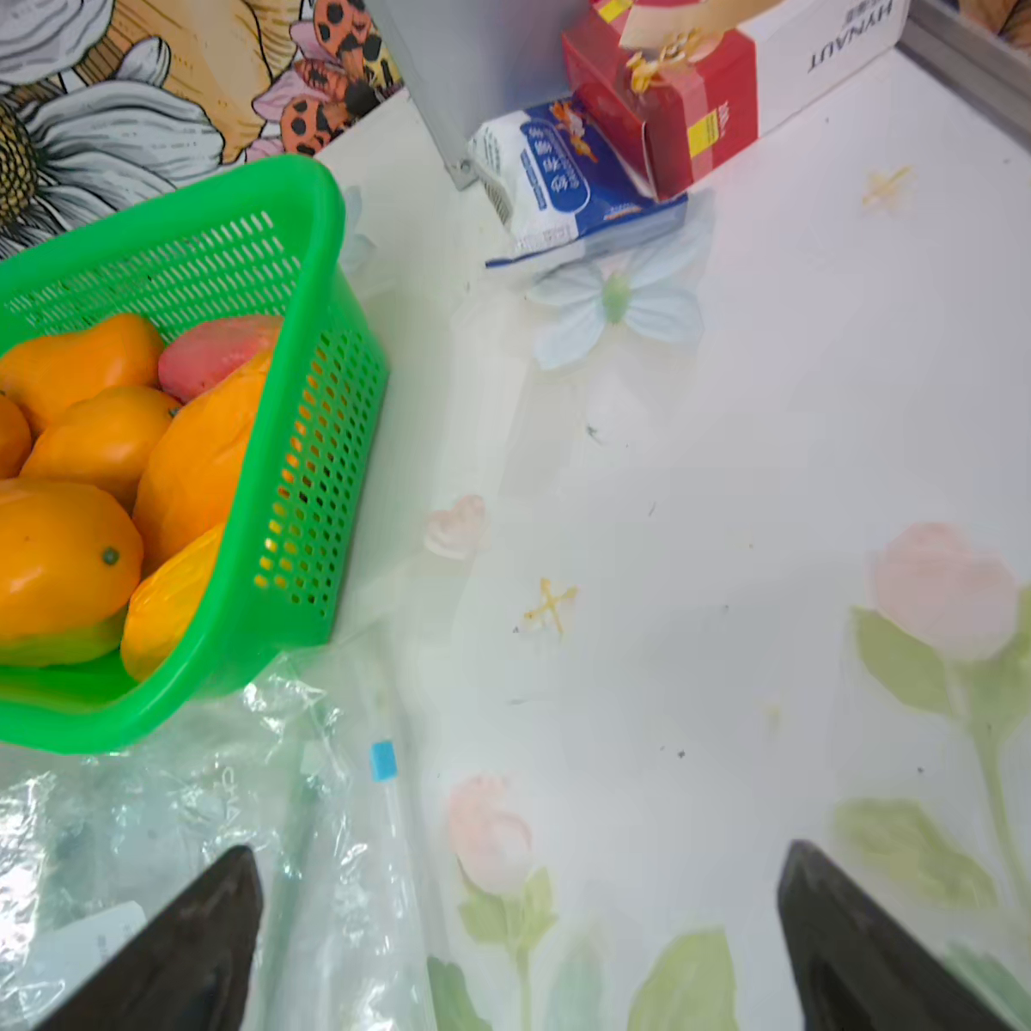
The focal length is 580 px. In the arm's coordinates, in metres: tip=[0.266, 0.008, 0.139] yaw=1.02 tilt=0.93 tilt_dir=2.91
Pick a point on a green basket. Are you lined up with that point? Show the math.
Green basket: at (226, 248)
Where the gripper would land if it went straight down: (665, 835)
Offset right in the image ≈ -0.210 m
Offset up in the image ≈ 0.279 m
Image right, in the arm's axes = (cos(yaw), sin(yaw)) = (cos(1.02), sin(1.02)) = (0.523, 0.852)
Image up, in the arm's axes = (-sin(yaw), cos(yaw)) = (-0.852, 0.523)
Move = offset right · image right + offset up · image up = -0.210 · (0.523, 0.852) + 0.279 · (-0.852, 0.523) = (-0.348, -0.033) m
Target = tip + move = (0.266, 0.008) + (-0.348, -0.033) = (-0.082, -0.025) m
Length of the move = √((-0.348)² + (-0.033)²) = 0.350 m
Lined up (within 0.02 m)? 0.350 ≥ 0.02, so no
